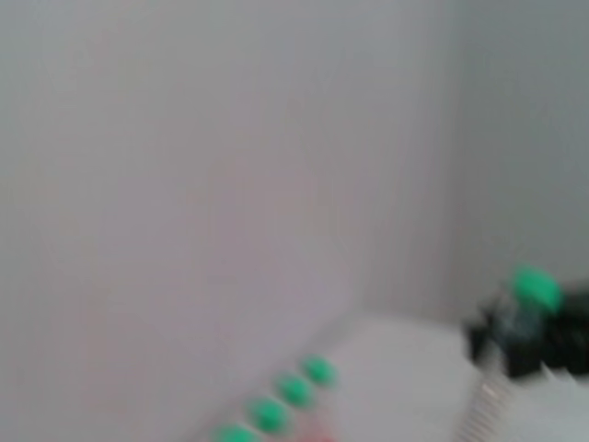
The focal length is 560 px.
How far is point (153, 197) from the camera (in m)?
0.480
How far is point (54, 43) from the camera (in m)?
0.397
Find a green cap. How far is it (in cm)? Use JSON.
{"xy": [293, 389], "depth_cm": 37.8}
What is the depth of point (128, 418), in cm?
48.1
